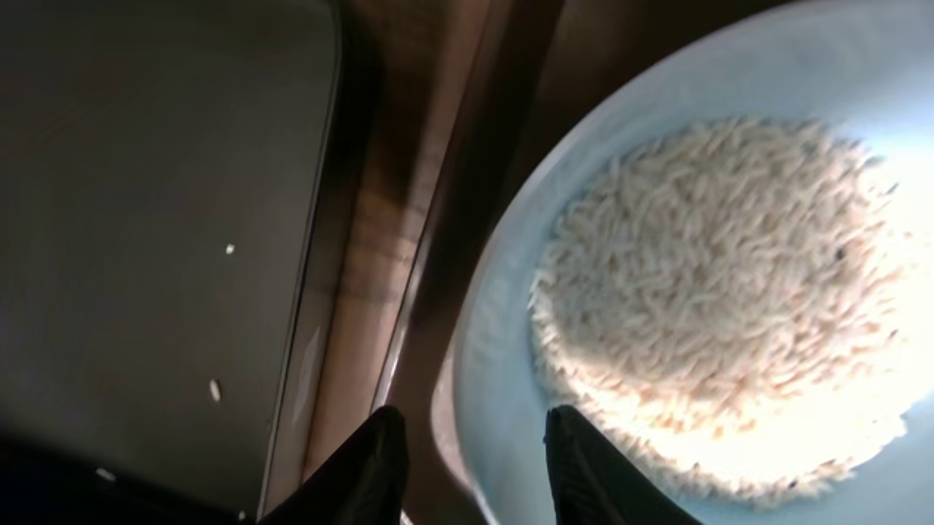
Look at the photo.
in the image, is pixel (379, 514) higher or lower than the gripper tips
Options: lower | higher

lower

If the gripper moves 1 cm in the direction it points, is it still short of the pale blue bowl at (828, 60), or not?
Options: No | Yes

Yes

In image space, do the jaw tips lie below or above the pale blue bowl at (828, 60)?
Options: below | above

below

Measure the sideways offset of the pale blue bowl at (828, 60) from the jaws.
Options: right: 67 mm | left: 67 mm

right: 67 mm

